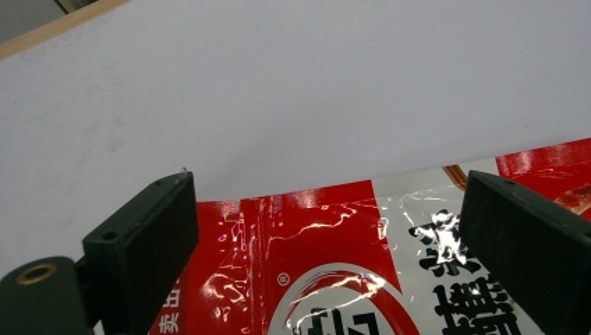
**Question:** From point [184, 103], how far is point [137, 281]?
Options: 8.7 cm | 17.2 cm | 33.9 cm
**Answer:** 17.2 cm

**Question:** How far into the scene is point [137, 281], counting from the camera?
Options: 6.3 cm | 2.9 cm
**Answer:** 6.3 cm

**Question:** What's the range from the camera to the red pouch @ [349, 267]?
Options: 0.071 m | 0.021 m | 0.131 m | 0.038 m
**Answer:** 0.131 m

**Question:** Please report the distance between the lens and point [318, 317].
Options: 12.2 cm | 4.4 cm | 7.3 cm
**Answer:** 12.2 cm

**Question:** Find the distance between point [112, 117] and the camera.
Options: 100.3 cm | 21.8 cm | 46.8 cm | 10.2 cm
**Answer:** 21.8 cm

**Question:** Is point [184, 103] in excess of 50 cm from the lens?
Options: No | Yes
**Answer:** No

